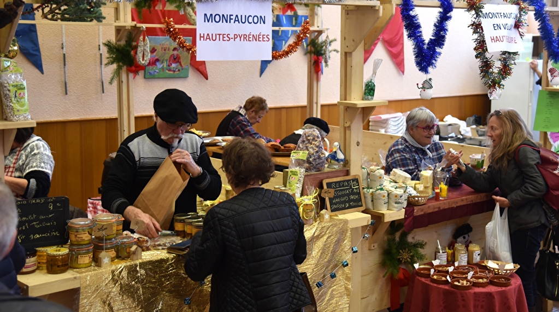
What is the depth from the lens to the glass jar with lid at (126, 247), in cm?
257.8
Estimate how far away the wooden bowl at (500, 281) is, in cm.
357.6
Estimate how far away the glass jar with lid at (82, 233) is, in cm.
245.5
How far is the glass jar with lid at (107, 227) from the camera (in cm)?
253.3
